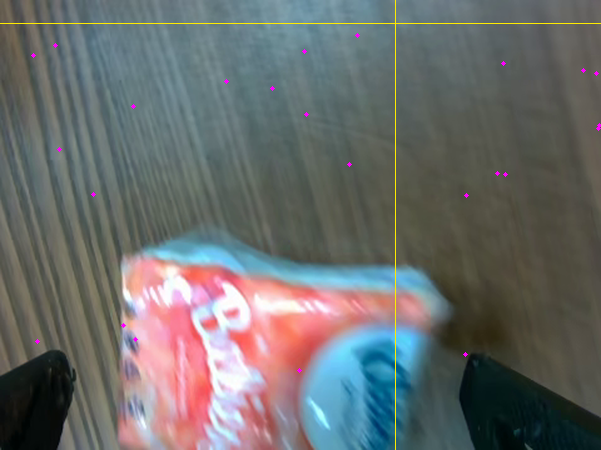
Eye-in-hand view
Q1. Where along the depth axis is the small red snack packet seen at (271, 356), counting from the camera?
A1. 8.3 centimetres

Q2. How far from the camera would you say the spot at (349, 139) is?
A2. 11.0 centimetres

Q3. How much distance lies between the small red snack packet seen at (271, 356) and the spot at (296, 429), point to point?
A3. 1.6 centimetres

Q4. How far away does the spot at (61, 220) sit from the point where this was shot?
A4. 12.4 centimetres

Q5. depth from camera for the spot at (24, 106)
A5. 12.3 centimetres

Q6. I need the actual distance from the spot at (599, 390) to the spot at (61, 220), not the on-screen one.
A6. 15.8 centimetres

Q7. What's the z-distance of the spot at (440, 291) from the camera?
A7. 11.0 centimetres

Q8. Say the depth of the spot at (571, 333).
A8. 10.7 centimetres

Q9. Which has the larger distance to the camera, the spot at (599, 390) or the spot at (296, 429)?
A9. the spot at (599, 390)

